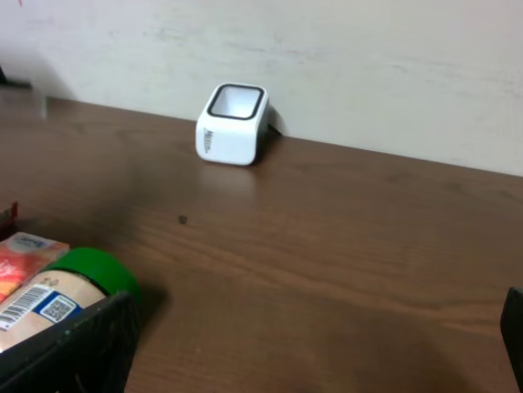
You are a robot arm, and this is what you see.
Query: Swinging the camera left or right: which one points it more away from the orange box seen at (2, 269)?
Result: Right
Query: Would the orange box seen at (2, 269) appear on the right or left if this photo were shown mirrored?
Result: Right
